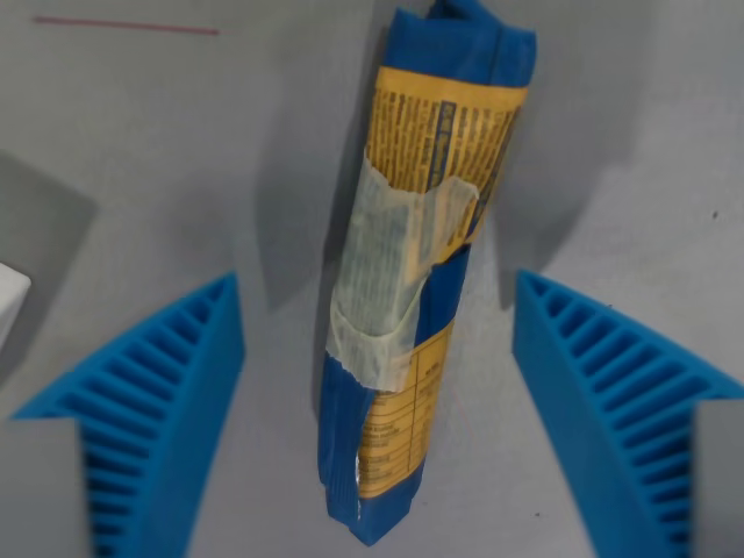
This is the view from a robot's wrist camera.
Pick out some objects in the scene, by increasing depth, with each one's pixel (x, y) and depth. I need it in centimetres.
blue wrapped package: [451, 84]; 14.8 cm
white box: [14, 286]; 19.8 cm

